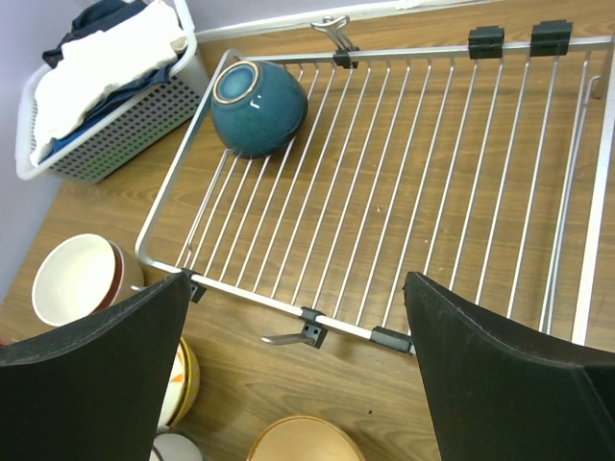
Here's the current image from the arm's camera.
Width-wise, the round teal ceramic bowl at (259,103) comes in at 11.1 cm.
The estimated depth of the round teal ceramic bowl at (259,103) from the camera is 41.5 cm.
